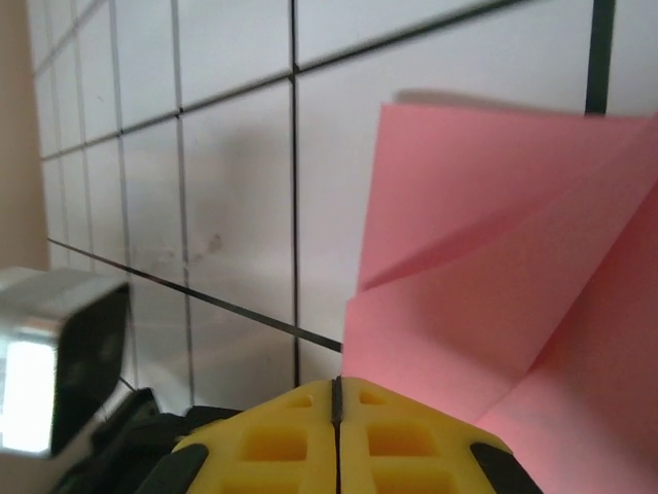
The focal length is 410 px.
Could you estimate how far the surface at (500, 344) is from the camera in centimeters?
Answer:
10.3
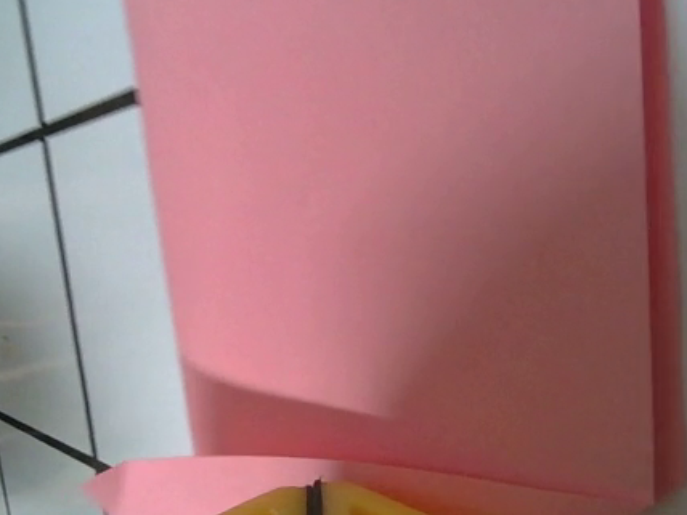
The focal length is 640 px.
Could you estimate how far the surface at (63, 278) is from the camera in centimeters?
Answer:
18.2
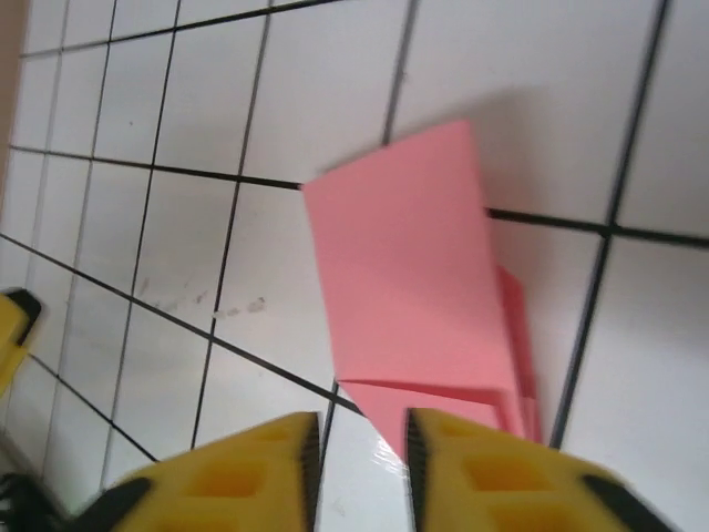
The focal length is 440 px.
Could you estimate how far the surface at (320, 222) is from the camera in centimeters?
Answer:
21.0
